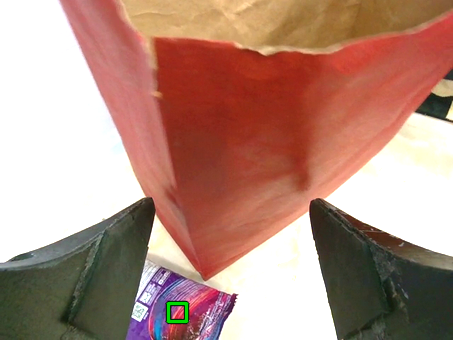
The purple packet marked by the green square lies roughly 141 millimetres from the fingertips.
